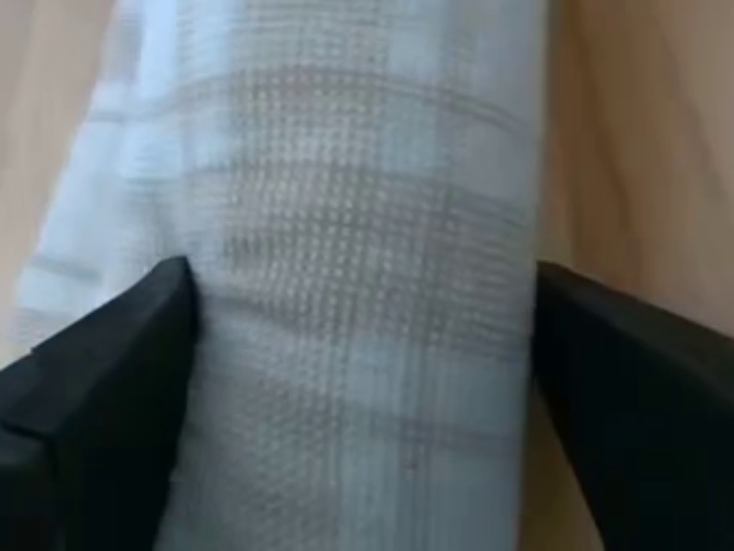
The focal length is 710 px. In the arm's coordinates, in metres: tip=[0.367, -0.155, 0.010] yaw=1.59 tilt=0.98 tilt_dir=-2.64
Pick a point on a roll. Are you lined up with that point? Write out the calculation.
Roll: pixel (344, 159)
Going straight down, the gripper lands at: (362, 308)
Offset right in the image ≈ 0.009 m (measured parallel to the ground, though from here the point appears left of the landing spot)
Offset up in the image ≈ 0.015 m
Image right, in the arm's axes = (cos(yaw), sin(yaw)) = (cos(1.59), sin(1.59)) = (-0.019, 1.000)
Image up, in the arm's axes = (-sin(yaw), cos(yaw)) = (-1.000, -0.019)
Move = offset right × image right + offset up × image up = 0.009 × (-0.019, 1.000) + 0.015 × (-1.000, -0.019) = (-0.015, 0.009) m
Goal = tip + move = (0.367, -0.155) + (-0.015, 0.009) = (0.352, -0.146) m
Length of the move = √((-0.015)² + 0.009²) = 0.017 m
Lined up (within 0.02 m)? 0.017 < 0.02, so yes
